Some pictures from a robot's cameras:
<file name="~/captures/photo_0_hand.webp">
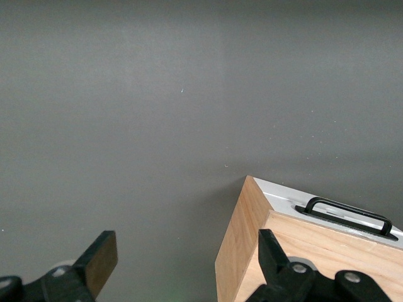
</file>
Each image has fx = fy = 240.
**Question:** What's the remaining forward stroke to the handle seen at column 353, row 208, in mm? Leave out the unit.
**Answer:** 288

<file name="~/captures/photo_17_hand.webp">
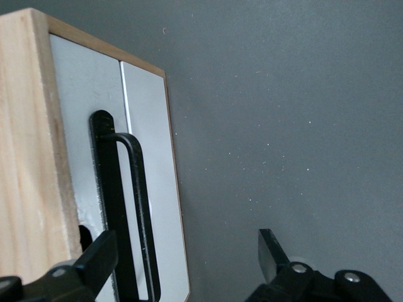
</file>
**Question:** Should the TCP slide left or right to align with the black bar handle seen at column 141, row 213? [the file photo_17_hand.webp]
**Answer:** left

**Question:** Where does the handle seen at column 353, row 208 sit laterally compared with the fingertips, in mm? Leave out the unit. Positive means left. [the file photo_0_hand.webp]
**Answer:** -292

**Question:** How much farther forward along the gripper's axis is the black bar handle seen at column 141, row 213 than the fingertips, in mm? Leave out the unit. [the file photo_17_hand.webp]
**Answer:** 40

